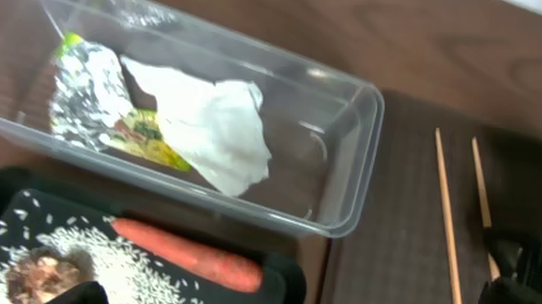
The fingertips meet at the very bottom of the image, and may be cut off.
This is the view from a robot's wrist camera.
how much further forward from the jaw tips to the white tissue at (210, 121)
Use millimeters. 284
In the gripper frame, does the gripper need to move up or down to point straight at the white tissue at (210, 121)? down
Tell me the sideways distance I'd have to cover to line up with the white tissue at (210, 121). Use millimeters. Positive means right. -79
